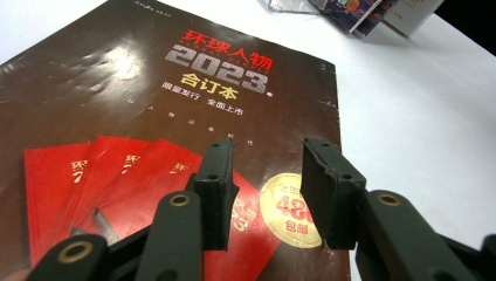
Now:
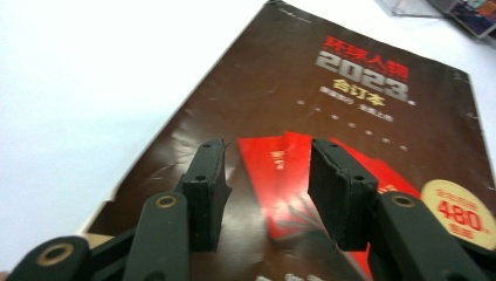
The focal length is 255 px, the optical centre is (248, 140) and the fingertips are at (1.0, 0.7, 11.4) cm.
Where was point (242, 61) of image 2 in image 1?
[62, 57]
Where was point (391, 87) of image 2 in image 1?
[249, 79]
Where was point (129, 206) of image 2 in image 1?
out of view
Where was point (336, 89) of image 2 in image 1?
[183, 84]
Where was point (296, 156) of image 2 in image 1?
[104, 164]
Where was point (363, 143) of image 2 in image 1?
[201, 141]
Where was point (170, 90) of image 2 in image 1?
out of view
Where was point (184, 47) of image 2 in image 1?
out of view
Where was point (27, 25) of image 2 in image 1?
out of view
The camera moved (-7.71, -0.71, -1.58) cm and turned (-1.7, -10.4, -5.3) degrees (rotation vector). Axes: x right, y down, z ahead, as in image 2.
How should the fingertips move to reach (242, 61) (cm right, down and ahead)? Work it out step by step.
In image 1: (62, 57)
Lens distortion: small
Corrected for the turn = (62, 57) rotated by (1.7, 10.4, 5.3) degrees = (131, 44)
Shift in x = 131 − 242 = -111 px
Pixels from centre = 131 − 248 = -117 px
Depth = (focal length × move right − pixels from centre × move ahead) ÷ shift = (255 × (-7.71) − (-117) × (-1.58)) ÷ (-111) = (-1966.05 − 184.86) ÷ (-111) = -2150.91 ÷ (-111) = 19.4 cm
Right of the camera = (x − centre x) × depth ÷ focal length = (242 − 248) × 19.4 ÷ 255 = -0.5 cm
Down from the camera = (y − centre y) × depth ÷ focal length = (61 − 140) × 19.4 ÷ 255 = -6.0 cm
From the fingertips = (right, down, depth) − fingertips = (-0.5, -6.0, 19.4) − (1.0, 0.7, 11.4) = (-1.5, -6.7, 8.0) cm
Would the fingertips close on that exact spot? no
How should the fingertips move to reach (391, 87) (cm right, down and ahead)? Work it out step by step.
In image 1: (249, 79)
Lens distortion: small
Corrected for the turn = (249, 79) rotated by (1.7, 10.4, 5.3) degrees = (302, 72)
Shift in x = 302 − 391 = -89 px
Pixels from centre = 302 − 248 = 54 px
Depth = (focal length × move right − pixels from centre × move ahead) ÷ shift = (255 × (-7.71) − 54 × (-1.58)) ÷ (-89) = (-1966.05 − (-85.32)) ÷ (-89) = -1880.73 ÷ (-89) = 21.1 cm
Right of the camera ≈ 12.0 cm
Down from the camera ≈ -4.4 cm
From the fingertips = (right, down, depth) − fingertips = (12.0, -4.4, 21.1) − (1.0, 0.7, 11.4) = (11.0, -5.1, 9.7) cm
Would the fingertips close on that exact spot? no
